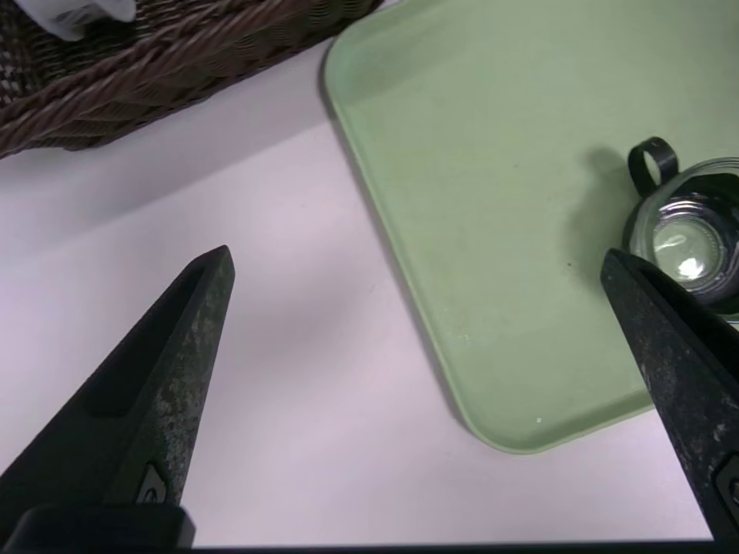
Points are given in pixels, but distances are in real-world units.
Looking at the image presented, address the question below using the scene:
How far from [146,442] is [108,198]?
302mm

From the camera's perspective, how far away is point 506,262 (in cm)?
28.4

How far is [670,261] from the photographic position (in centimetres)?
26.7

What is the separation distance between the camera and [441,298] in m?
0.29

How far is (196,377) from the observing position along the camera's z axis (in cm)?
9.7

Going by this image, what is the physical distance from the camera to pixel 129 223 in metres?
0.33

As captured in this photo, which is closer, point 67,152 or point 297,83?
point 297,83

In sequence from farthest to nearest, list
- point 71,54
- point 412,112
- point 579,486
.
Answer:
point 71,54, point 412,112, point 579,486

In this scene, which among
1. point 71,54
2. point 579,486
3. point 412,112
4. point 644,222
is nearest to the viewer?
point 644,222

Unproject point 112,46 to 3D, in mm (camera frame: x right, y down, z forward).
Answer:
(-165, -149, 322)

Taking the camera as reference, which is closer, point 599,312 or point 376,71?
point 599,312

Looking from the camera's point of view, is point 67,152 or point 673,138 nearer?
point 673,138

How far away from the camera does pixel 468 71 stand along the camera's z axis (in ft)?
0.98

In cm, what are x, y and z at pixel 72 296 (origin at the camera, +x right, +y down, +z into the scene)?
(-19.5, 1.3, 33.0)

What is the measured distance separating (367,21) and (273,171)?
10.7 cm

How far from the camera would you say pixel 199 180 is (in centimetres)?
32.2

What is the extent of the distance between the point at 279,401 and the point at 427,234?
0.13 metres

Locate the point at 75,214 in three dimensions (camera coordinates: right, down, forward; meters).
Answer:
(-0.196, -0.042, 0.335)

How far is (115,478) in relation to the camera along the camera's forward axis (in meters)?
0.07

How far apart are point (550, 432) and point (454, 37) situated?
239 mm

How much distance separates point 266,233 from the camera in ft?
1.02

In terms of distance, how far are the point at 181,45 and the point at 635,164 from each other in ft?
0.76

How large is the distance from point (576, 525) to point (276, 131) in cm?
29.1
